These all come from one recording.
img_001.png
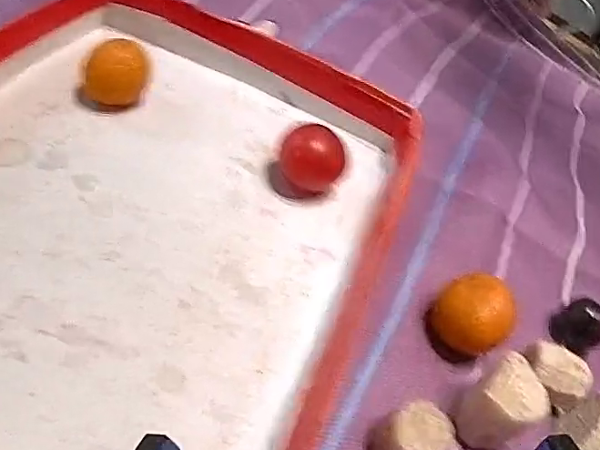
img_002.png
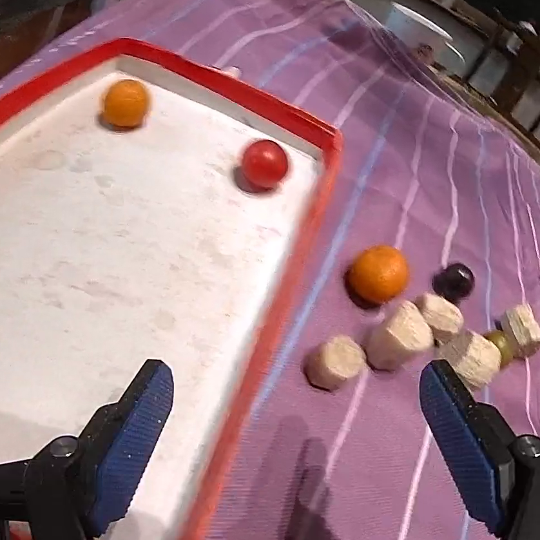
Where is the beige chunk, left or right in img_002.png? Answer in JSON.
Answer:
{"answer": "right"}
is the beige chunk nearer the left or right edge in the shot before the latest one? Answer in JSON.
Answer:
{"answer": "right"}
